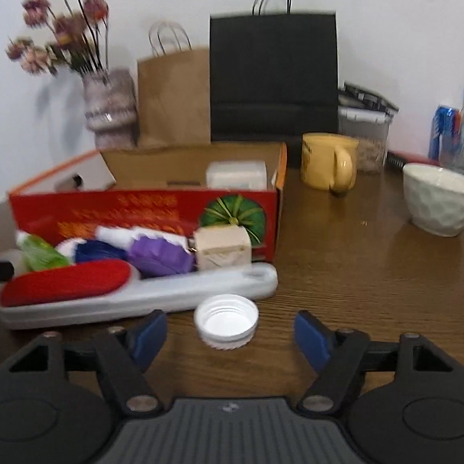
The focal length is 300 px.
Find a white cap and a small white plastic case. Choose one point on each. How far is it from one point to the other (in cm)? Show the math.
White cap: at (225, 319), depth ≈ 19.3 cm
Small white plastic case: at (241, 173), depth ≈ 42.0 cm
Offset in the image plane ≈ 15.1 cm
Depth offset = 42.0 − 19.3 = 22.7 cm
Distance = √(offset in the image plane² + depth offset²) = √(15.1² + 22.7²) = 27.3 cm
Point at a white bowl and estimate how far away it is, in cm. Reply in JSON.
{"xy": [444, 200], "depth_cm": 27.7}
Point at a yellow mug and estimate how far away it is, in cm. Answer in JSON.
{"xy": [327, 168], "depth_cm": 43.8}
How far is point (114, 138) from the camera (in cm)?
66.3
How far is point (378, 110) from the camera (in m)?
0.484
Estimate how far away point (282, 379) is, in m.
0.165
